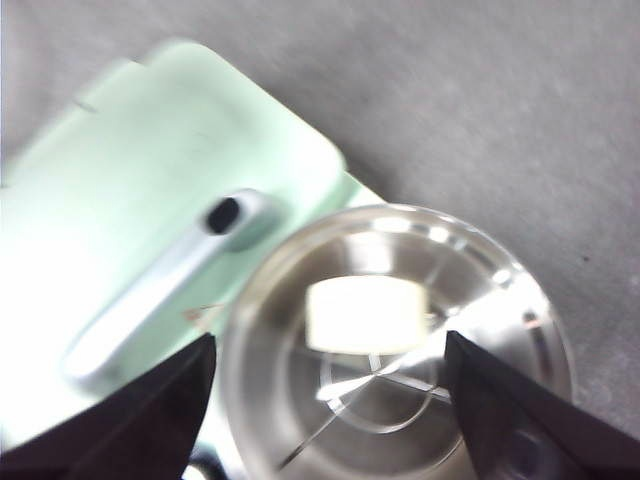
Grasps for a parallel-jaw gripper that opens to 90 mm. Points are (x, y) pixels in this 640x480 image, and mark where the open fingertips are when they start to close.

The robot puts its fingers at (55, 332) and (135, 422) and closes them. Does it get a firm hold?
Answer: No

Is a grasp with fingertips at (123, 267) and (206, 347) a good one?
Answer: Yes

